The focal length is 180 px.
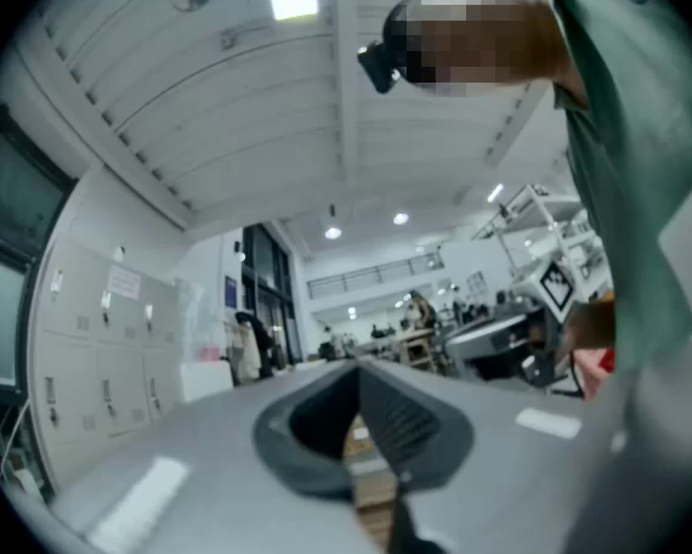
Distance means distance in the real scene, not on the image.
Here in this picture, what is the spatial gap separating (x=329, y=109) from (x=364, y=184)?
74.8 centimetres

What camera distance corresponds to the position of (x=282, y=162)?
1492 mm

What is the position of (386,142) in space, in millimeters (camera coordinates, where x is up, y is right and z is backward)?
(1323, 389, -1516)

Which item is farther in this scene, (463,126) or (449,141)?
(449,141)

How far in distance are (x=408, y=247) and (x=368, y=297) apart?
1.607m

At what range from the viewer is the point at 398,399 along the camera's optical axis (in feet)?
0.229

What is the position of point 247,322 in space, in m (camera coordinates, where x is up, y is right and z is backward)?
(-0.561, -1.212, -2.071)

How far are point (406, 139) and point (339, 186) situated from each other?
84.1cm

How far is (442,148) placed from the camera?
64.74 inches

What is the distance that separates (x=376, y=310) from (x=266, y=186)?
131.10 inches

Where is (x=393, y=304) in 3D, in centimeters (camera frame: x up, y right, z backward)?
(-64.1, 110.9, -412.4)

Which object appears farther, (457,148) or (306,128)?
(457,148)

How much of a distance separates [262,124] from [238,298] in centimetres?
228.9

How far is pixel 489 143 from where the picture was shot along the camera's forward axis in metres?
1.558

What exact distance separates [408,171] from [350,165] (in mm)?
655

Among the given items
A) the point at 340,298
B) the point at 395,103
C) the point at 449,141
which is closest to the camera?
the point at 395,103

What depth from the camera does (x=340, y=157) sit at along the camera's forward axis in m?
1.591

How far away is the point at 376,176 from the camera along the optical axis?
1694mm

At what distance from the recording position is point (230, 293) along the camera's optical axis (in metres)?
2.359

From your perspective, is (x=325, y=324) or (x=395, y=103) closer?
(x=395, y=103)

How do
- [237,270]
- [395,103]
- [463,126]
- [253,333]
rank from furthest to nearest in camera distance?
[237,270] → [253,333] → [463,126] → [395,103]

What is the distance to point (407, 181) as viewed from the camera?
1697mm

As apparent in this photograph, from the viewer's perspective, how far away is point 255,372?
187.8 centimetres
